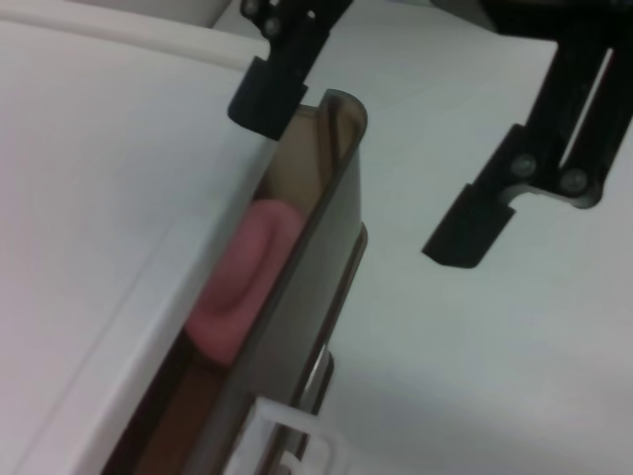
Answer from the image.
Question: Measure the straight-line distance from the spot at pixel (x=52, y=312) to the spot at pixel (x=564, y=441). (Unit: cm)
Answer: Roughly 30.2 centimetres.

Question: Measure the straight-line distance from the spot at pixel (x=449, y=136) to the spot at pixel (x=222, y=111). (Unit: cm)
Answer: Roughly 30.2 centimetres.

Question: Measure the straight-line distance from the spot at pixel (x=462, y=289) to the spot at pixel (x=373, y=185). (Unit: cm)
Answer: Roughly 10.1 centimetres.

